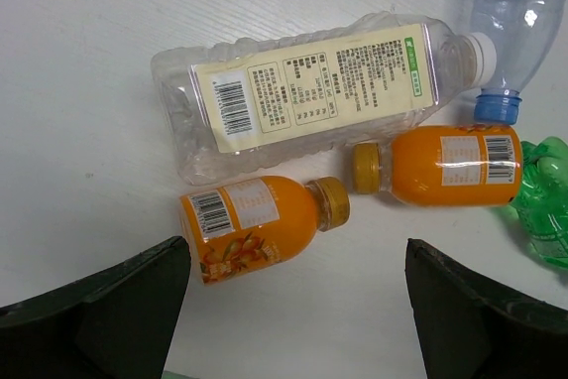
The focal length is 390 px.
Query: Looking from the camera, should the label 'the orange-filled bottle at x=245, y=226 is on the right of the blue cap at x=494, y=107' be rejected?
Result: yes
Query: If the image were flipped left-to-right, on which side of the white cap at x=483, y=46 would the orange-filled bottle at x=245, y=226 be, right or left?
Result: right
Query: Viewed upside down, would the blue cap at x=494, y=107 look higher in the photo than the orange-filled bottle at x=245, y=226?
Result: no
